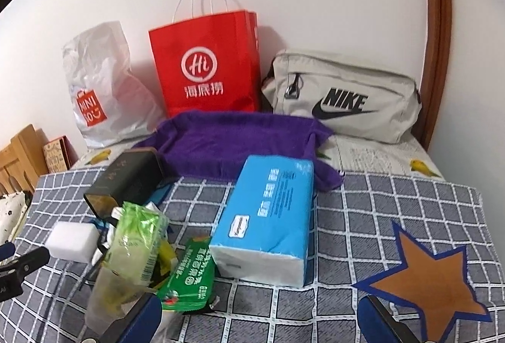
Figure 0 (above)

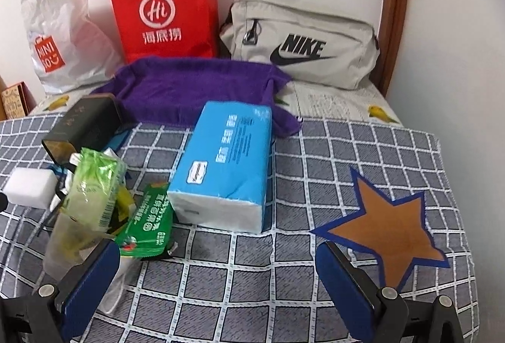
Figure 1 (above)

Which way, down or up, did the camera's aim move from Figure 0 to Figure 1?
down
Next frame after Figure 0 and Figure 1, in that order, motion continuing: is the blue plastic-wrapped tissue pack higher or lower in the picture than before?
higher
